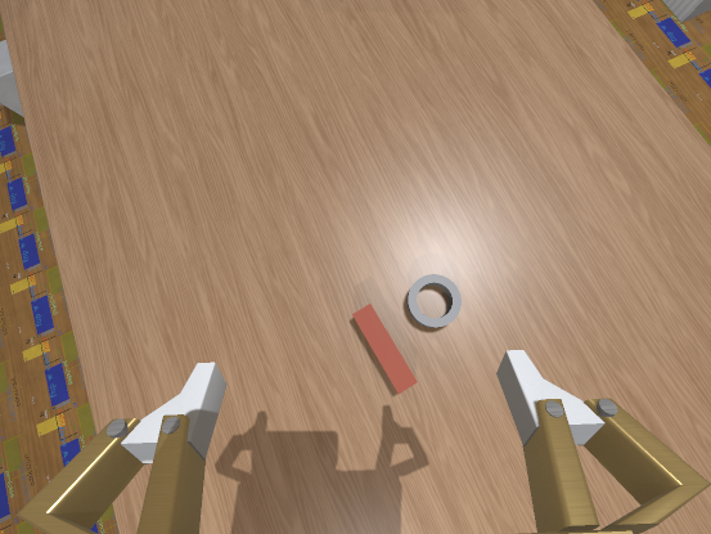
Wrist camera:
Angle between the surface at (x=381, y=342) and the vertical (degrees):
90°
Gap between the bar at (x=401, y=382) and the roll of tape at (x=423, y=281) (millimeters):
27 mm
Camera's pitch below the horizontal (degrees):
78°
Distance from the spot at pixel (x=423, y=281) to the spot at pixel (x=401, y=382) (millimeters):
90 mm
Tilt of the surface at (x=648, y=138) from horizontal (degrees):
0°
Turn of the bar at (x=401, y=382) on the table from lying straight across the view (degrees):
59°
